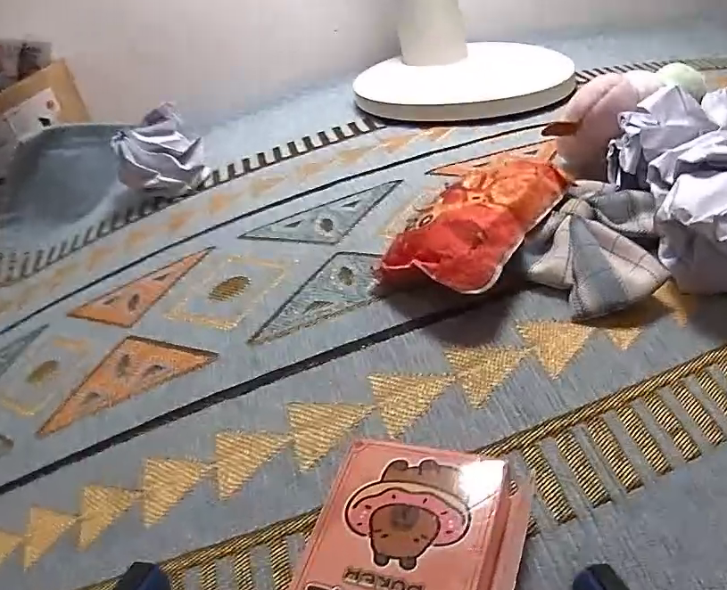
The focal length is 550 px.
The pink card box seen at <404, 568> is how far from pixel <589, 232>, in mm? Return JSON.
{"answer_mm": 134}
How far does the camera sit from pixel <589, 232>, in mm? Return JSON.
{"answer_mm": 182}
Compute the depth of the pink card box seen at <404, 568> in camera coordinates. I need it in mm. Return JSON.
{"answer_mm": 99}
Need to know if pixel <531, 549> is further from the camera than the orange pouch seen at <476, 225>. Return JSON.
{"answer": false}
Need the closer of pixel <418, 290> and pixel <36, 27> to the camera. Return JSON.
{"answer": "pixel <418, 290>"}
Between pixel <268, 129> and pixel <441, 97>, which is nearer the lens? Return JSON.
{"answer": "pixel <441, 97>"}
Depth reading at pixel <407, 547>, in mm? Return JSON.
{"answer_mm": 103}
